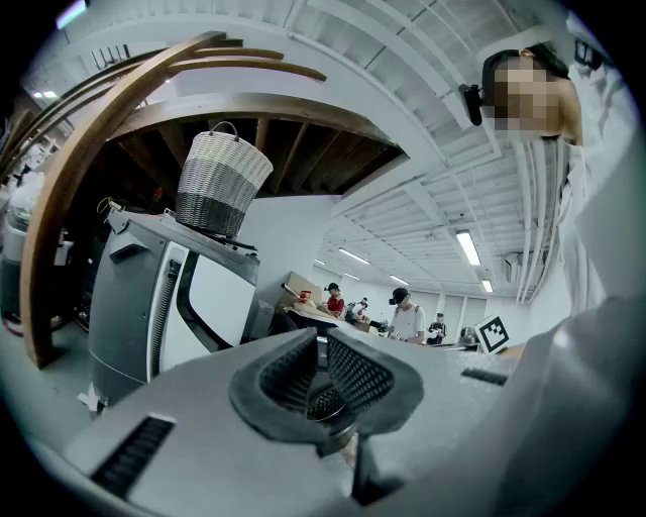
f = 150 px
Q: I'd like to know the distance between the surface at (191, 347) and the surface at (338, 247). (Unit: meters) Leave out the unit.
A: 4.260
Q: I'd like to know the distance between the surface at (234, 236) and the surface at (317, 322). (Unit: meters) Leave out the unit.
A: 0.653
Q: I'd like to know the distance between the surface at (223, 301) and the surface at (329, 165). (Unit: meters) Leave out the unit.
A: 1.543
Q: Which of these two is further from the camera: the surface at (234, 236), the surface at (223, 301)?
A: surface at (234, 236)
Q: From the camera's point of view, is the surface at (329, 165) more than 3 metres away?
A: nope
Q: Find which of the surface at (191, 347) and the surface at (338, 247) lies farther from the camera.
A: surface at (338, 247)
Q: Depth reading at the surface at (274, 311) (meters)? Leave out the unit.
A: 1.463
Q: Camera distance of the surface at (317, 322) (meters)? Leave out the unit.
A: 0.846
